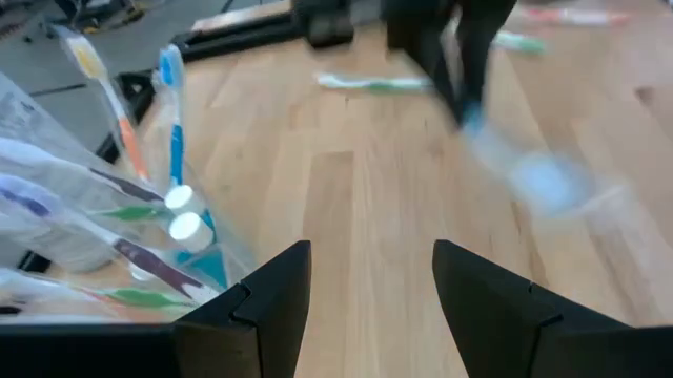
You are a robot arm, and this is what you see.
Question: With 9cm more along my pointing direction, would I still be short of the pale toothbrush at (171, 66)?
Answer: Yes

Question: Checking alignment with the pale toothbrush at (171, 66): does the arm go left or right?
Answer: left

